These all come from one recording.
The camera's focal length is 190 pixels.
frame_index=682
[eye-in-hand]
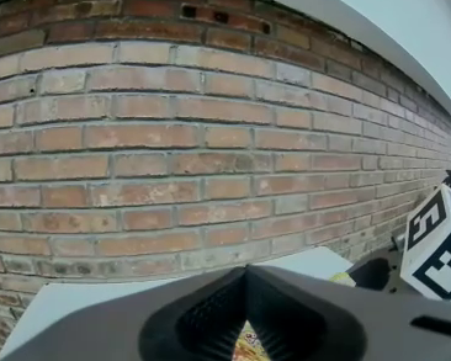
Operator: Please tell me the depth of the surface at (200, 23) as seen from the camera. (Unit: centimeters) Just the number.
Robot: 34.7
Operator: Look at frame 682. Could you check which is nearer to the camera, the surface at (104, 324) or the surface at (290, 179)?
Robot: surface at (104, 324)
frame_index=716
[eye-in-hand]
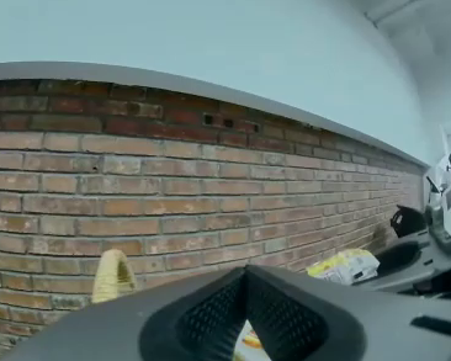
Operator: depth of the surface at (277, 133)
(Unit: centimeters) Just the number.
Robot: 74.7
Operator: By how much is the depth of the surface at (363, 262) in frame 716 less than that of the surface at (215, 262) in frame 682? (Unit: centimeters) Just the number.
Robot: 29.3
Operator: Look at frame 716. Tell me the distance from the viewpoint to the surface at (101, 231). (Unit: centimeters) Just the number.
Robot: 48.1
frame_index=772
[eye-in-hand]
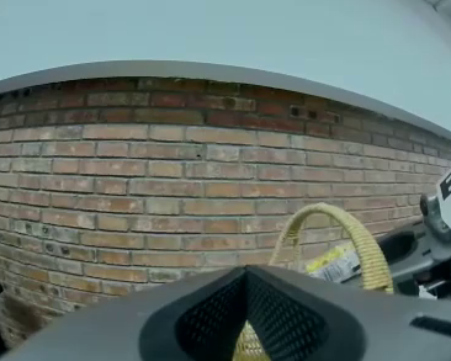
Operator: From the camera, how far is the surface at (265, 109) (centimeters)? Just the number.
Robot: 62.1
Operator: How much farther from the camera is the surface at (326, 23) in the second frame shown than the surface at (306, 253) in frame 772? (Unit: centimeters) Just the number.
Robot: 13.4
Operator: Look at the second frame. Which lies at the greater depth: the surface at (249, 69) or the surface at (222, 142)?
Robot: surface at (222, 142)
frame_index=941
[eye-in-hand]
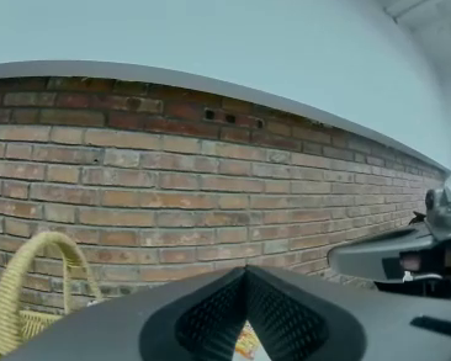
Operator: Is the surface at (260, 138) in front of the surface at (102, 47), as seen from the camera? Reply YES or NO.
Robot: NO
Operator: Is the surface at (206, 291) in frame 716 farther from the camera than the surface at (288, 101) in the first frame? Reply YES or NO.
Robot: NO
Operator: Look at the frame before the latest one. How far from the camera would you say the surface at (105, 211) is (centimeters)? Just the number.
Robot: 55.9
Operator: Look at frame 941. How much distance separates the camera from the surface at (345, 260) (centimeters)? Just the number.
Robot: 13.4
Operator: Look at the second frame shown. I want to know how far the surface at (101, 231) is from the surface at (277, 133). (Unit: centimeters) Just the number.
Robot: 72.1
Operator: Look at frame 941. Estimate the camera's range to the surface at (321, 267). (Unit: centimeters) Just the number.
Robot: 76.1
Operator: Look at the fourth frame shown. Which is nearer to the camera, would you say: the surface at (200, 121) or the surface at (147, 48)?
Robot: surface at (147, 48)
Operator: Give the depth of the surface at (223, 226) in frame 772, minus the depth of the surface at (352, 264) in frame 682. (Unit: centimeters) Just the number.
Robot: 16.6
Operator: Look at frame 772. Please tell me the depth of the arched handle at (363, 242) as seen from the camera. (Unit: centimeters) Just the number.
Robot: 10.6
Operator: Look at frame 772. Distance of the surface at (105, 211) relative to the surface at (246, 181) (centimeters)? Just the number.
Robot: 47.3
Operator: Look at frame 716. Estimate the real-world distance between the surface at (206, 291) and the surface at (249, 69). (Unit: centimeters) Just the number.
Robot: 61.7
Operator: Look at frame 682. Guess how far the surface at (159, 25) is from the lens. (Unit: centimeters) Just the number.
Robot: 32.6
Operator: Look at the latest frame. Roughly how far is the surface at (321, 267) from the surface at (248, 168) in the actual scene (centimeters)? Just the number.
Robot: 59.7
